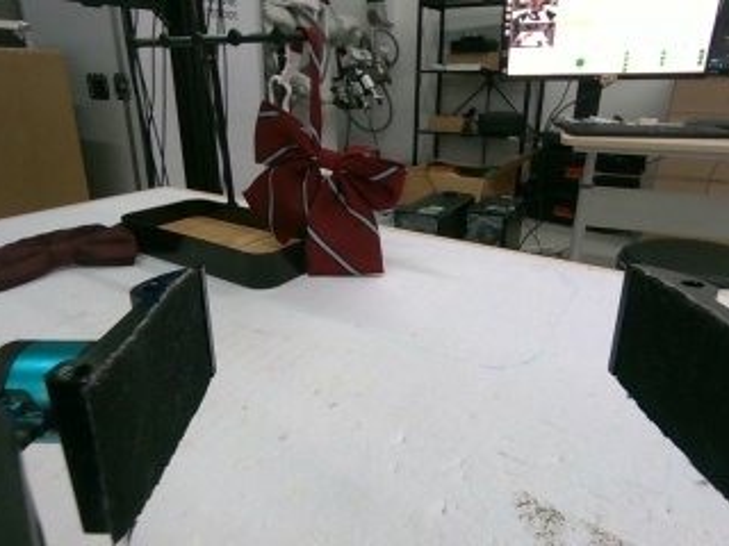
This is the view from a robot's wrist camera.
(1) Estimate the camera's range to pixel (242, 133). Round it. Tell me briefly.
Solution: Around 218 cm.
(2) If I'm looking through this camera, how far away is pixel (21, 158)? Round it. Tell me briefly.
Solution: I'd say 172 cm.
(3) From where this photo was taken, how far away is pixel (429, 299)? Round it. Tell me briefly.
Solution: 37 cm or so.
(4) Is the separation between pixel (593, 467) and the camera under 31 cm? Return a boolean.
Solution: true
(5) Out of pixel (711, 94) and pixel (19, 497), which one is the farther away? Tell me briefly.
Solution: Pixel (711, 94) is more distant.
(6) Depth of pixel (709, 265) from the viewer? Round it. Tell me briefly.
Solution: 106 cm or so.
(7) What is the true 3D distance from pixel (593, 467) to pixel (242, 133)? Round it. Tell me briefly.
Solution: I get 219 cm.
